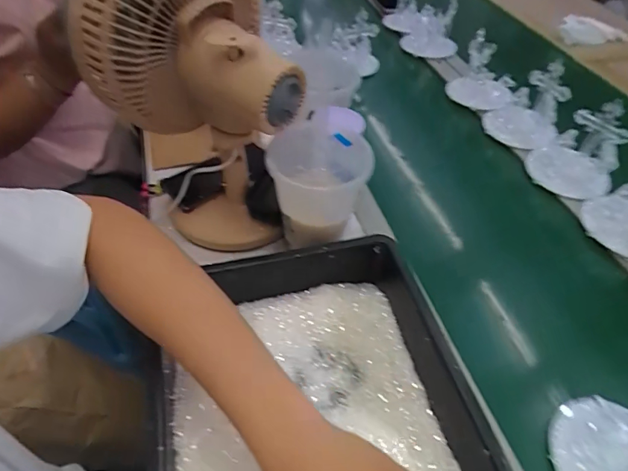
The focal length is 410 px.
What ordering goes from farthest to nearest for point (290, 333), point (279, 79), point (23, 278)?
point (290, 333) > point (279, 79) > point (23, 278)

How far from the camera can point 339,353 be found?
1.516 feet

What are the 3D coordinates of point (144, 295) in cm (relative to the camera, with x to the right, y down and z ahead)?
(-13.6, 4.8, 32.9)

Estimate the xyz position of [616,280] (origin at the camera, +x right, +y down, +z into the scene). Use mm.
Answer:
(453, 68, 614)

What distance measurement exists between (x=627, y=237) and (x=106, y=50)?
0.696 meters

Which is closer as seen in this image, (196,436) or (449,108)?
(196,436)

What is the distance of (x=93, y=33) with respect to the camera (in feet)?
1.216

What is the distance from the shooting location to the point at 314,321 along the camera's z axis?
0.473m

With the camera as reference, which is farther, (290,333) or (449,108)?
(449,108)

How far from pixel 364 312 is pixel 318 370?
8.4cm

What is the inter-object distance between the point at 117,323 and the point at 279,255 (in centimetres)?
84.2

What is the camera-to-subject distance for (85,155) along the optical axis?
0.797 metres

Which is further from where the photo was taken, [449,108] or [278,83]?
[449,108]

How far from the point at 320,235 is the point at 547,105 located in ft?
1.732

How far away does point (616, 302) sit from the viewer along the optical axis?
0.622 metres

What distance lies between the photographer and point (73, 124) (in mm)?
767

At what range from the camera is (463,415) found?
385mm

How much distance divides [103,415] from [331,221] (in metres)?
0.518

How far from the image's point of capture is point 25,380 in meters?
0.554

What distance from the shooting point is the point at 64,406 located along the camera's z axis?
613mm

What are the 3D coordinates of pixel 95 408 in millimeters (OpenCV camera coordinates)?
(-356, 281, 667)

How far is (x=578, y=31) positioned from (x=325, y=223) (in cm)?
98.8

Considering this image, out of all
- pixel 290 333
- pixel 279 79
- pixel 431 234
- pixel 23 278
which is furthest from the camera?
pixel 431 234
